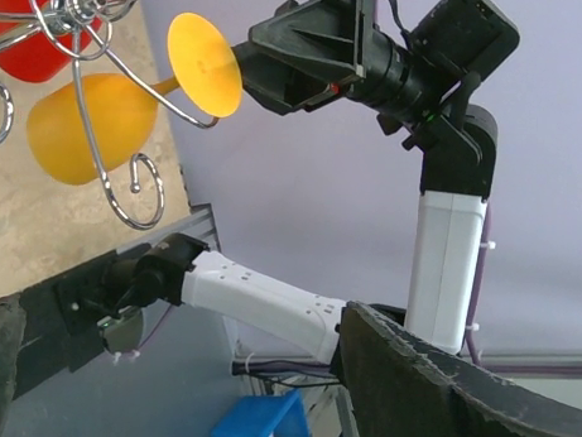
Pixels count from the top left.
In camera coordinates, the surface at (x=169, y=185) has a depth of 35.1 inches.
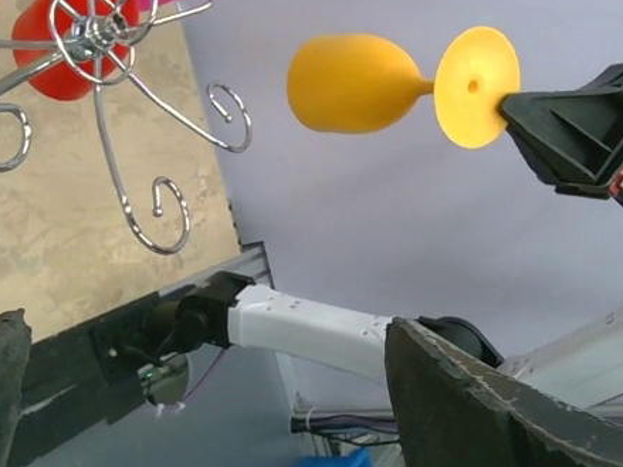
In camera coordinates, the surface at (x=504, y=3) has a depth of 30.9 inches.
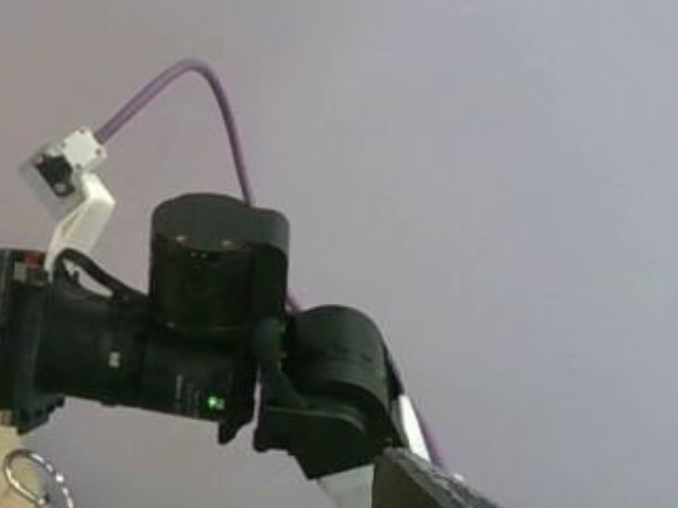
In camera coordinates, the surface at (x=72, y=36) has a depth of 36.5 inches.
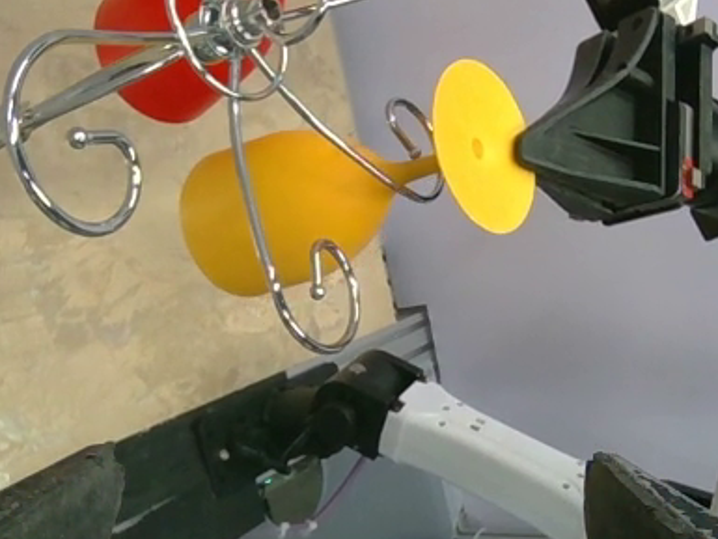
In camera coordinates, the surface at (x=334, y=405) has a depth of 25.9 inches.
